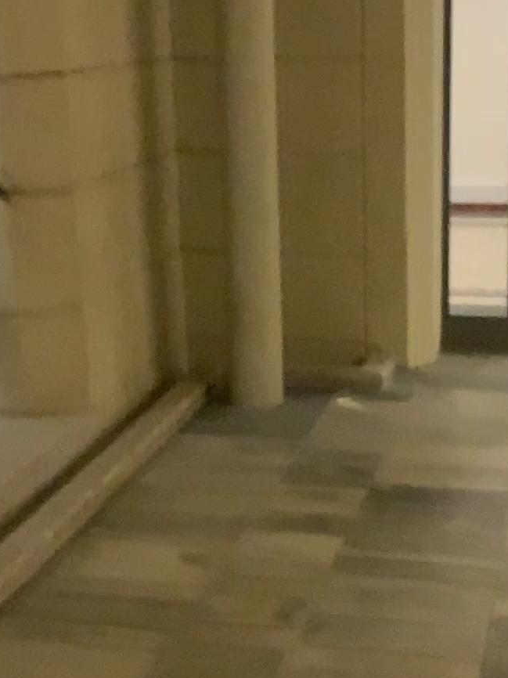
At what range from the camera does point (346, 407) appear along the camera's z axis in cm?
480

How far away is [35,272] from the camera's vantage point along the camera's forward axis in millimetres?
4393

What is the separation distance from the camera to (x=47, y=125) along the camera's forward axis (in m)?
4.29

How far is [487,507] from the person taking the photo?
3.82 meters

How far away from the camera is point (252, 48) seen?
14.9ft

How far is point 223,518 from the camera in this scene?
12.5 ft

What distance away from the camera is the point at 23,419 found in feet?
14.7

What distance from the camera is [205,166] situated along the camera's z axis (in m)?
4.78

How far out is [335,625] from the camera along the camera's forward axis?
314cm

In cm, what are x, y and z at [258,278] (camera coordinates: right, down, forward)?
(2, -23, 473)
